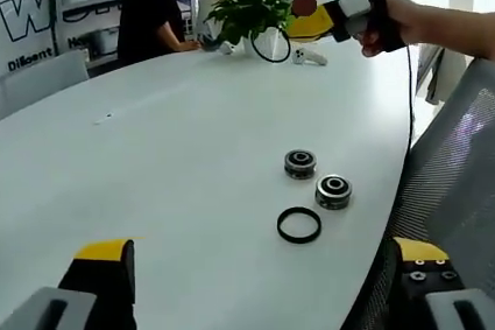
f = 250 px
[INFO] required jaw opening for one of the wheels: 4 cm
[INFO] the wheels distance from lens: 31 cm
